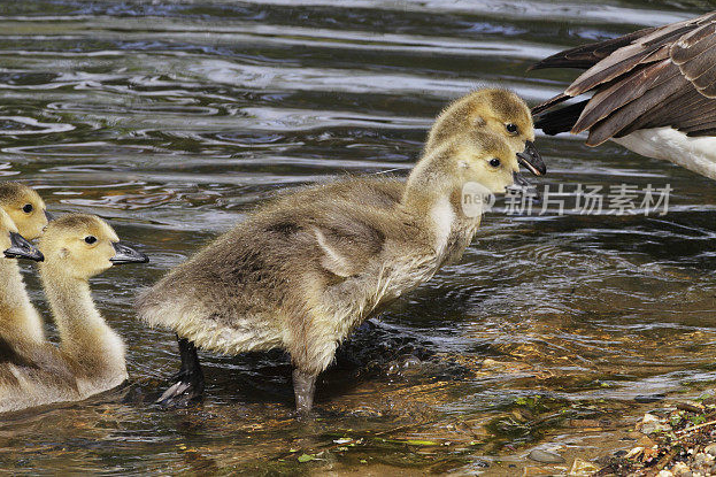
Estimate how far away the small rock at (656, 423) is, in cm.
1073.0
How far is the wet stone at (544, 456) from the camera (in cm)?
1040.6
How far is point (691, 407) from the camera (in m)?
10.855
